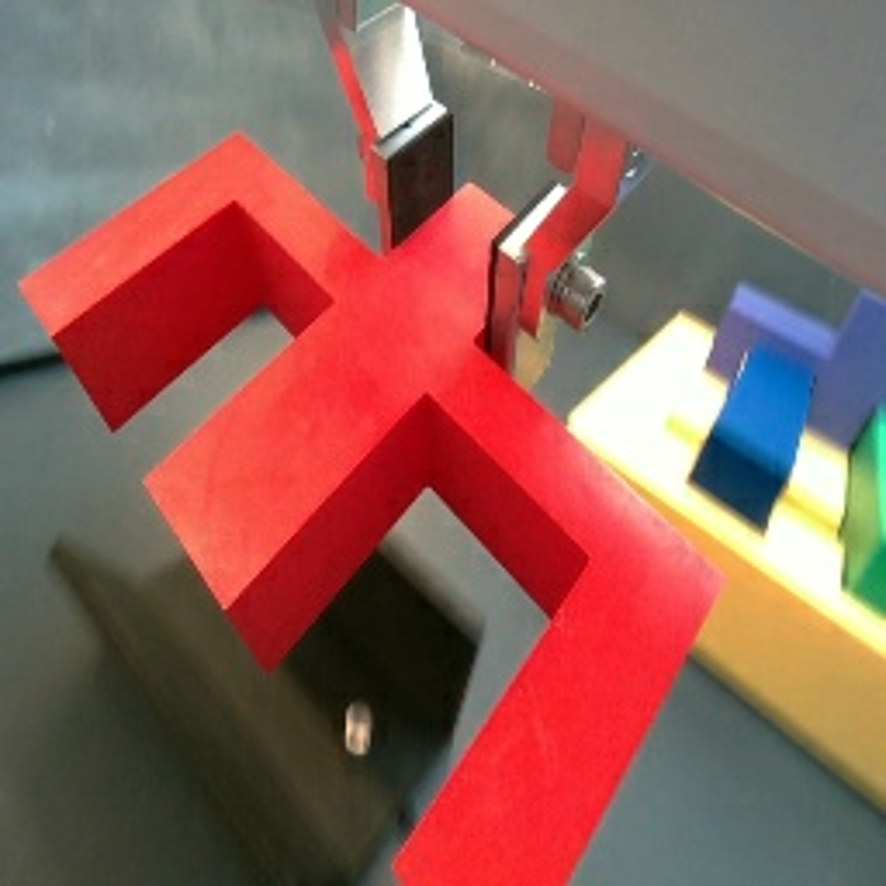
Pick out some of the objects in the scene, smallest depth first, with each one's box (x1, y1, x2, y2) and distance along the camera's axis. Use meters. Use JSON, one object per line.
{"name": "yellow wooden board", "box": [571, 315, 886, 810], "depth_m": 0.238}
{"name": "green block", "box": [841, 405, 886, 616], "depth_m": 0.242}
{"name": "blue block", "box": [689, 346, 813, 530], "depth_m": 0.245}
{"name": "purple block", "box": [810, 291, 886, 450], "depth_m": 0.325}
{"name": "purple block", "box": [706, 284, 834, 381], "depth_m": 0.348}

